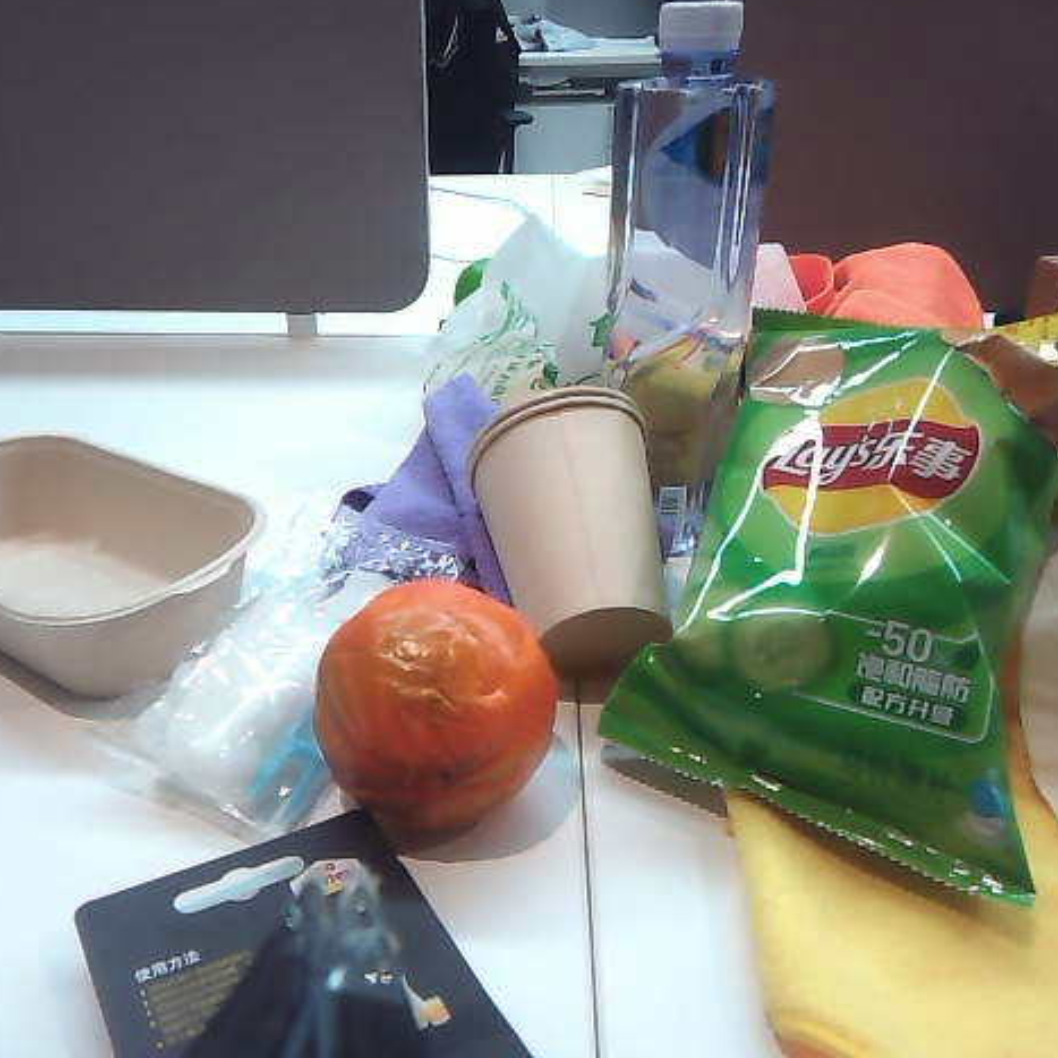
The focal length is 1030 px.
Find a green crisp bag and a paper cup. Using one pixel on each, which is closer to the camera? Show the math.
Green crisp bag: at (862, 617), depth ≈ 30.2 cm
Paper cup: at (567, 526), depth ≈ 38.4 cm
Compare the depths: 30.2 < 38.4
Closer: green crisp bag
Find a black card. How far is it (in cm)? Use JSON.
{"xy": [182, 968], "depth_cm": 27.0}
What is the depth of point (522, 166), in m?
3.048
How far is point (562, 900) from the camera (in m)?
0.304
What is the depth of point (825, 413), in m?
0.348
